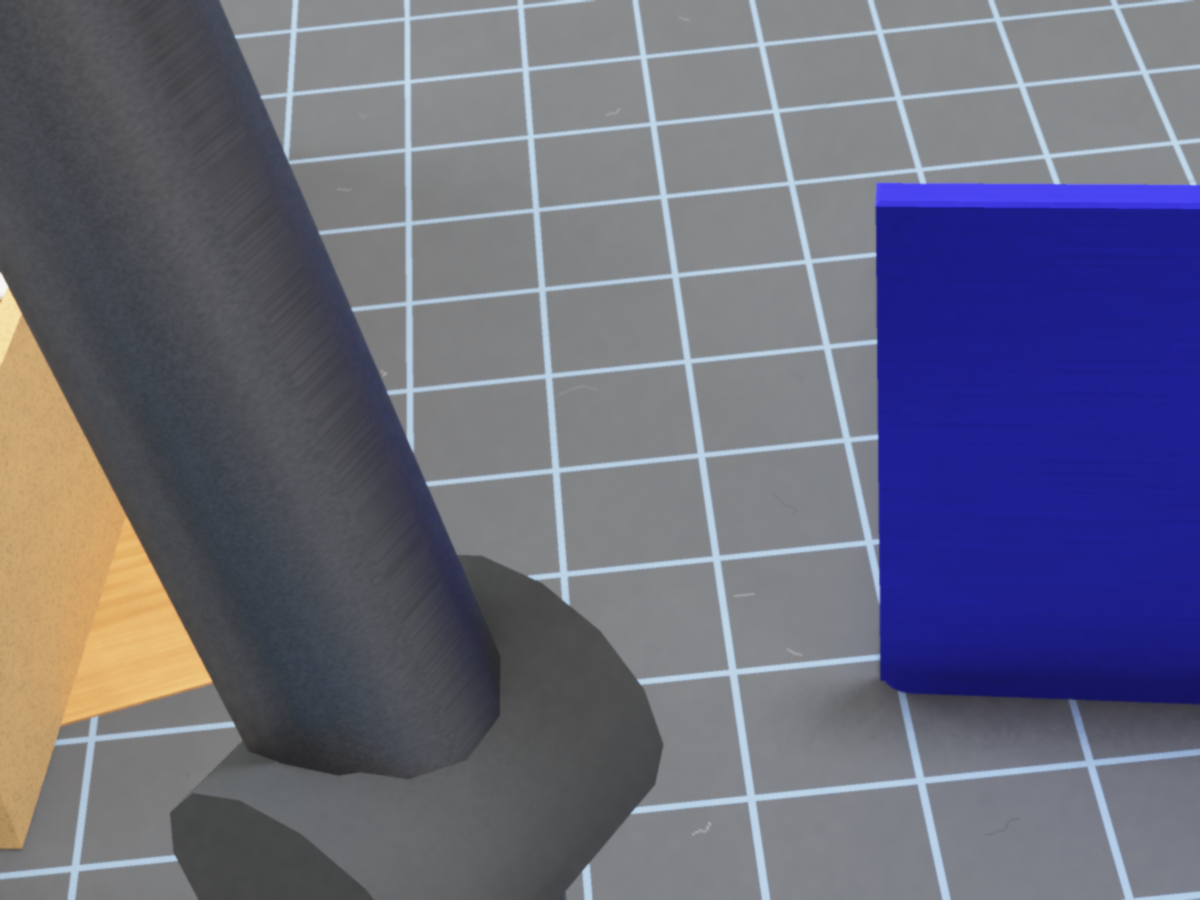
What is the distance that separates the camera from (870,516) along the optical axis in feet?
2.65

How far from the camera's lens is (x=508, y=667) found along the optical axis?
1.526 feet

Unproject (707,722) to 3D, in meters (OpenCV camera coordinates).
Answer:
(0.034, 0.087, 0.743)

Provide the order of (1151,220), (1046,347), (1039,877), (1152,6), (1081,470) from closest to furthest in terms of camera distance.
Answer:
(1151,220)
(1046,347)
(1081,470)
(1039,877)
(1152,6)

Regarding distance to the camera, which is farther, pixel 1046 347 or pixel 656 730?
pixel 1046 347

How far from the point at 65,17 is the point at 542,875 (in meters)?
0.20

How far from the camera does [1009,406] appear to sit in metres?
0.62

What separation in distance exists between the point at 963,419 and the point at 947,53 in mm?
420

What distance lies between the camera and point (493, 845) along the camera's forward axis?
450mm

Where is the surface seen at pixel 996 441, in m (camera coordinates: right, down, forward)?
(0.109, -0.002, 0.637)

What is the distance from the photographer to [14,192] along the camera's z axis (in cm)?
37.9

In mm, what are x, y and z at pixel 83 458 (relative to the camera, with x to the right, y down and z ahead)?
(-176, 3, 790)

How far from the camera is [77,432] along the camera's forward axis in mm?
784

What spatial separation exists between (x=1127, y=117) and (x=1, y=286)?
0.46m

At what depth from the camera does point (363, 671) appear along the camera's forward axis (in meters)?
0.43

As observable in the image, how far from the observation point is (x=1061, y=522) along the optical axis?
663mm

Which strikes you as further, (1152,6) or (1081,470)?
(1152,6)

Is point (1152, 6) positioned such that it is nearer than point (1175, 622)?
No

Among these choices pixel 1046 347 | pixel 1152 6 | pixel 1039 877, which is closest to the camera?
pixel 1046 347

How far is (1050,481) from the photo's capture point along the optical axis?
649mm

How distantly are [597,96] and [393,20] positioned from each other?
12.0 cm

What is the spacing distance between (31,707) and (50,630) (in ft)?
0.10

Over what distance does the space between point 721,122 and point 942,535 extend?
359mm
